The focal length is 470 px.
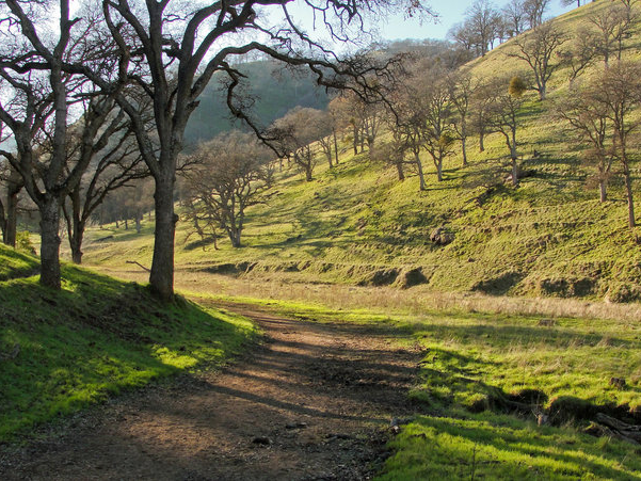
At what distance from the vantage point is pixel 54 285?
469 inches

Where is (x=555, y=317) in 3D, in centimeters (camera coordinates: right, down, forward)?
(1031, 337, 2056)

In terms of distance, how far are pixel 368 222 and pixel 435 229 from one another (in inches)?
365

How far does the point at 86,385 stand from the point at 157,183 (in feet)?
25.2

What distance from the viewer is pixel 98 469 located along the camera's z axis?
5.68 metres

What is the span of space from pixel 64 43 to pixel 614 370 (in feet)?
51.8

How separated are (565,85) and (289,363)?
230 ft

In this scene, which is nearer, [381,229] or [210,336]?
[210,336]

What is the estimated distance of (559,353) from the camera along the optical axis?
12.2m

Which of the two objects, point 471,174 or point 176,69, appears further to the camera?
point 471,174

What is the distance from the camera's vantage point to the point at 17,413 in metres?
6.80

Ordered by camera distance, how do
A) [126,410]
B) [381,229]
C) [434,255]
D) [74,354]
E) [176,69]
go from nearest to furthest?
[126,410]
[74,354]
[176,69]
[434,255]
[381,229]

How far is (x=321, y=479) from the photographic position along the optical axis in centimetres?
564

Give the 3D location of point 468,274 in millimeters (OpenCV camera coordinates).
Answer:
(10979, 2522, 34641)

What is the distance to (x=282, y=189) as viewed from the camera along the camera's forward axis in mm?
76696

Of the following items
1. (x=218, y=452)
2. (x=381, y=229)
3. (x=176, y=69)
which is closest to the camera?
(x=218, y=452)

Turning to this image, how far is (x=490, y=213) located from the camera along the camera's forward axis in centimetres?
4195

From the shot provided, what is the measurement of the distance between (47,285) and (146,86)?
7.00 m

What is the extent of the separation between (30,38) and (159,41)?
11.5 feet

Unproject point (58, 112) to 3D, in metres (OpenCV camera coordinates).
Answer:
(-6.74, -3.29, 12.04)

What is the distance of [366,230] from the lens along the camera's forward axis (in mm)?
48087

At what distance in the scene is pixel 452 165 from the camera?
55664mm

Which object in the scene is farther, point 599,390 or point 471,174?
point 471,174
